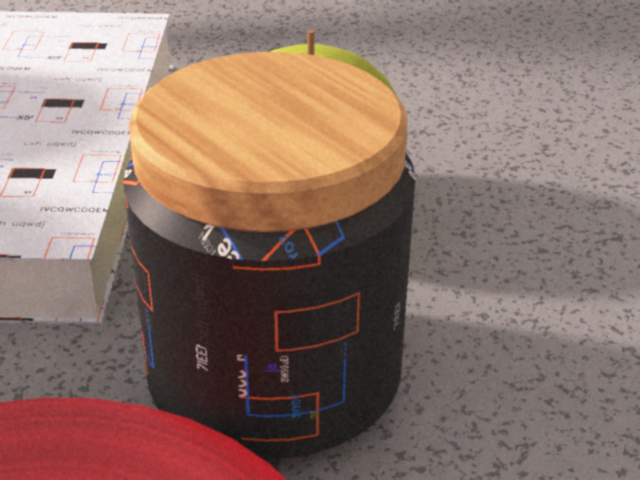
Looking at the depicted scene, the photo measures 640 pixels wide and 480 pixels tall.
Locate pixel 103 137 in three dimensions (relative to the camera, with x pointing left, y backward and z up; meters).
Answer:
(0.084, -0.409, 0.040)

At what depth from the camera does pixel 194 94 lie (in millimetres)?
292

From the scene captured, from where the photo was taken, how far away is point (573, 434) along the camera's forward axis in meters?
0.32

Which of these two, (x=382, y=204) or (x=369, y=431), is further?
(x=369, y=431)

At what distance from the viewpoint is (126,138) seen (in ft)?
1.34

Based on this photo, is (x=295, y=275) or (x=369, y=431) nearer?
(x=295, y=275)

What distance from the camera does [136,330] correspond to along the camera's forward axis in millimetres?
360

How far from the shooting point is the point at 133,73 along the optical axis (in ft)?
1.49

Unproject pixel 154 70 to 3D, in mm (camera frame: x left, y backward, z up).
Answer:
(74, -472, 76)

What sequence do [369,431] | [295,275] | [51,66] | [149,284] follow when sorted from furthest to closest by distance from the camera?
[51,66] > [369,431] > [149,284] > [295,275]

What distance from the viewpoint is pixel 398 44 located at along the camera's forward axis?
54.2 centimetres

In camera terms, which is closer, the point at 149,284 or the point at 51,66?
the point at 149,284

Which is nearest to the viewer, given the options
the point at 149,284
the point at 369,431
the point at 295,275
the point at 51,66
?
the point at 295,275

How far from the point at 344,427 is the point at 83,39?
25.3cm

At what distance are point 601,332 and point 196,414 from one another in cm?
14.5

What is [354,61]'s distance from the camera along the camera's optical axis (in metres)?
0.38

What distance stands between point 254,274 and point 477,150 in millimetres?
215

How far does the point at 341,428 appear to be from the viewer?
307mm

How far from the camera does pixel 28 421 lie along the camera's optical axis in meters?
0.30

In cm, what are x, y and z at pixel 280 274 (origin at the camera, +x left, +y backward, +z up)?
(1.0, -26.6, -0.9)

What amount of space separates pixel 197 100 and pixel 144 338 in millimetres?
74

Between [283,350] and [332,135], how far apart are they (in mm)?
59

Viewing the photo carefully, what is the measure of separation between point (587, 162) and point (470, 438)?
0.17 m
